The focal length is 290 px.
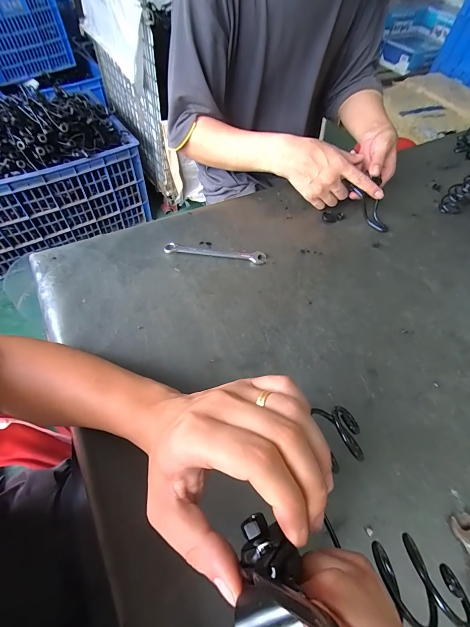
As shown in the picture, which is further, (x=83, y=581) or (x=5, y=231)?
(x=5, y=231)

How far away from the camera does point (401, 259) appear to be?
19.90 inches

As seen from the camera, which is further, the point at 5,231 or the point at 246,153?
the point at 5,231

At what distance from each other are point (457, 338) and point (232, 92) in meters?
0.59

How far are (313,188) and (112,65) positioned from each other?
143.7cm

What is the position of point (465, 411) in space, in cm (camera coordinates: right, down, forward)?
(29.2, 12.4, 36.3)

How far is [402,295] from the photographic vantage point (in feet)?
1.51

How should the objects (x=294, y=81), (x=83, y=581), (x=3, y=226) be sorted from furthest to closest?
(x=3, y=226)
(x=294, y=81)
(x=83, y=581)

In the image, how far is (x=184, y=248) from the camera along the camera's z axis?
0.48m

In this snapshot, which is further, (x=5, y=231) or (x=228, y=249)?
(x=5, y=231)

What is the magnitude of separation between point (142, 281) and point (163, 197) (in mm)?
1222

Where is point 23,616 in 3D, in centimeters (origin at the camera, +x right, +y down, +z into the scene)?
(-23.9, 34.3, 32.4)

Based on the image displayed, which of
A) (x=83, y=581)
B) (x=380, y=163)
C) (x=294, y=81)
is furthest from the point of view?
(x=294, y=81)

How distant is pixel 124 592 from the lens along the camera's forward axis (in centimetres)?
25.1

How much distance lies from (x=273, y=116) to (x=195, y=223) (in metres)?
0.34

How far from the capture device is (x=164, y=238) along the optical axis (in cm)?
48.6

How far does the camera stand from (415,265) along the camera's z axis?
0.50 m

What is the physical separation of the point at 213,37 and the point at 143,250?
0.36 metres

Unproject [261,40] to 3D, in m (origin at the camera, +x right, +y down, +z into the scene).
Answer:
(0.047, -0.478, 0.501)

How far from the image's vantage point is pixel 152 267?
0.46 m

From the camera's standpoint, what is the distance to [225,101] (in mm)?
574

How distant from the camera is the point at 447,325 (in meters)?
0.43

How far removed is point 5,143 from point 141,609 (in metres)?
1.43
